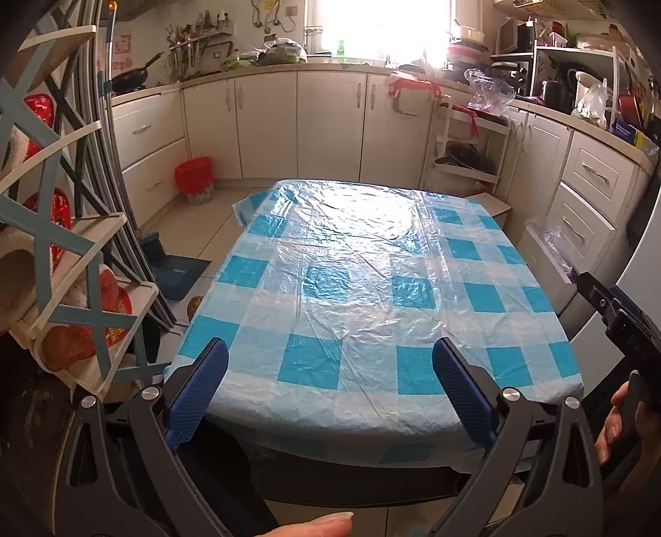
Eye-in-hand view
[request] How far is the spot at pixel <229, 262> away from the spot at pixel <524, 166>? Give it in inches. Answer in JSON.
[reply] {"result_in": 48.4}
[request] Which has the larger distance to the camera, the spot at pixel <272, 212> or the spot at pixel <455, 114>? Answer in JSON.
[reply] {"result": "spot at pixel <455, 114>"}
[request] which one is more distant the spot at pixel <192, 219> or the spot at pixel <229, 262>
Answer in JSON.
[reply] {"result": "spot at pixel <192, 219>"}
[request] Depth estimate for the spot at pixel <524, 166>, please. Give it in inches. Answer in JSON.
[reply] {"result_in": 32.8}
